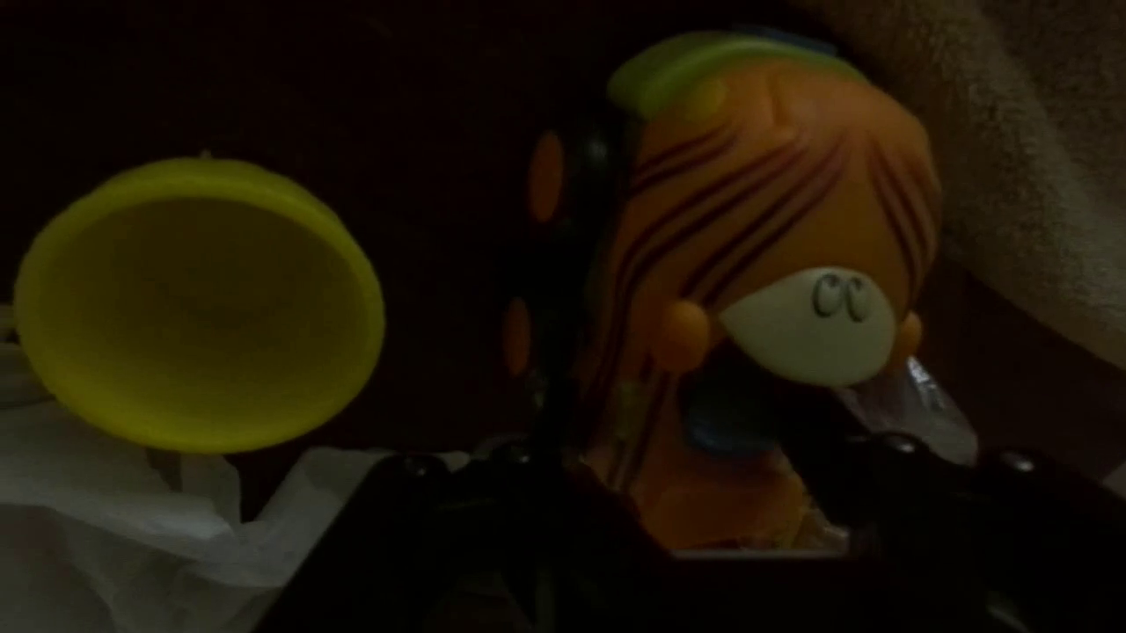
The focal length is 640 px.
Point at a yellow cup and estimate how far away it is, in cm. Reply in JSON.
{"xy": [201, 297], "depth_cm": 13.8}
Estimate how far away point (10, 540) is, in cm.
15.1
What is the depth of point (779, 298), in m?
0.130
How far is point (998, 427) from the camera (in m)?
0.307
